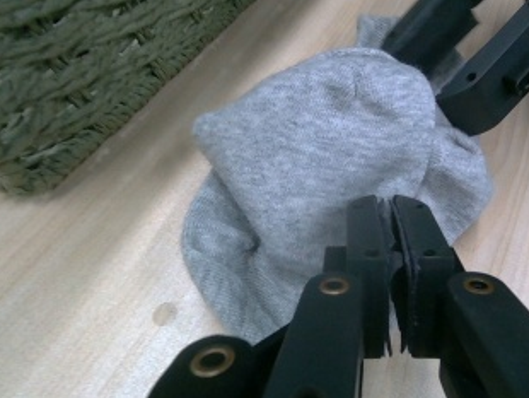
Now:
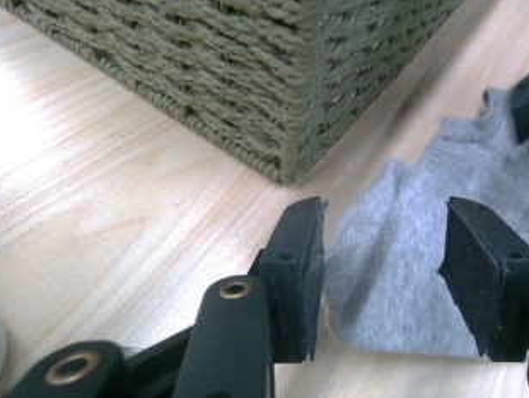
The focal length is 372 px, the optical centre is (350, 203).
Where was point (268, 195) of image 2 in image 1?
[3, 215]
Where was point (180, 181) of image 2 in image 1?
out of view
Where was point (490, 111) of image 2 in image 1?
[357, 46]
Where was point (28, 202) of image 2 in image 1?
out of view
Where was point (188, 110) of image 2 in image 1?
out of view
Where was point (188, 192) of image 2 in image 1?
out of view
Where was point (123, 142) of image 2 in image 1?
out of view
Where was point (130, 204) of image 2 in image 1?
out of view
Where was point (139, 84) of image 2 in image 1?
out of view
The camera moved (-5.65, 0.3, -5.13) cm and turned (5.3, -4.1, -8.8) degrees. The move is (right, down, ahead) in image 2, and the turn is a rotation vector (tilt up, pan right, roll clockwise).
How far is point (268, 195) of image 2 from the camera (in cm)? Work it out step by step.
In image 1: (3, 215)
Lens distortion: small
Without the rotation = (3, 215) rotated by (-5.3, 4.1, 8.8) degrees = (49, 199)
Parallax in x = 49 - 268 = -219 px
Pixels from centre = 49 - 350 = -301 px
Depth = (focal length × move right - pixels from centre × move ahead) / parallax = (372 × (-5.65) - (-301) × (-5.13)) / (-219) = (-2101.8 - 1544.13) / (-219) = -3645.93 / (-219) = 16.6 cm
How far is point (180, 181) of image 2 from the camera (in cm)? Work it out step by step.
In image 1: out of view, so can't triangulate
Estimated depth ≈ 15.8 cm
